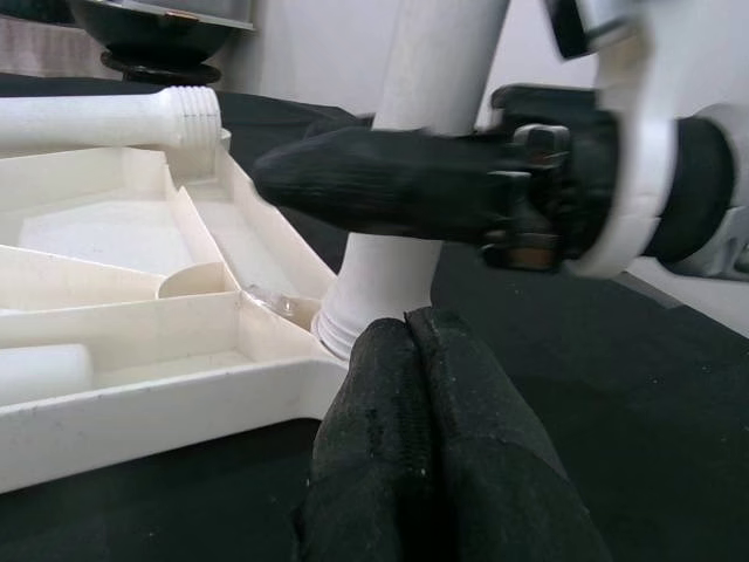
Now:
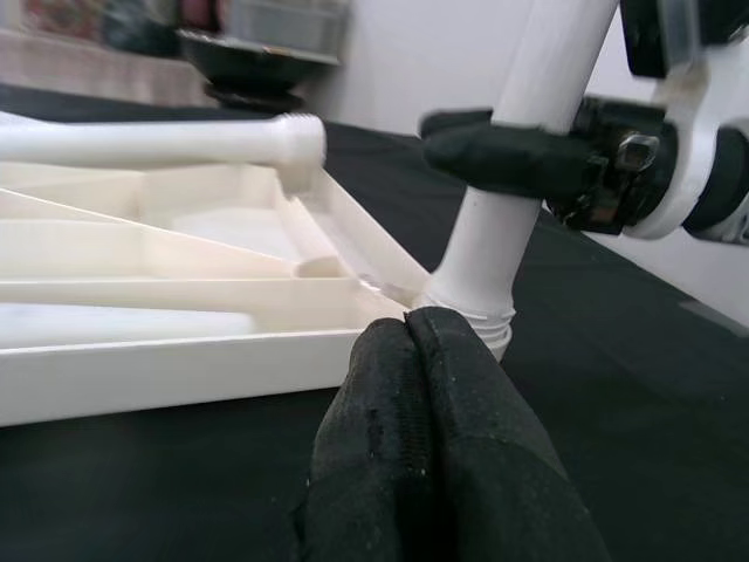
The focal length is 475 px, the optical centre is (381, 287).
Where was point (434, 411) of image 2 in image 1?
on the gripper
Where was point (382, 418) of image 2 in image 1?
on the gripper
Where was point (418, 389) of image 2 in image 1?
on the gripper
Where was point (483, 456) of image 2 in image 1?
on the gripper
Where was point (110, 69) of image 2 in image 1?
out of view
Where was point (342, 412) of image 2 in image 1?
on the gripper
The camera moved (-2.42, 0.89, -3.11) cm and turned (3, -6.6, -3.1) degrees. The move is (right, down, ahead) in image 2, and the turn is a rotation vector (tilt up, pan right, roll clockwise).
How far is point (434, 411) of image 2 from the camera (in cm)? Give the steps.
Match in image 1: it moves with the camera, so can't triangulate
Estimated depth ~ 6.6 cm
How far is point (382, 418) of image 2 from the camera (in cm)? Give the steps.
Match in image 1: it moves with the camera, so can't triangulate
Estimated depth ~ 6.3 cm
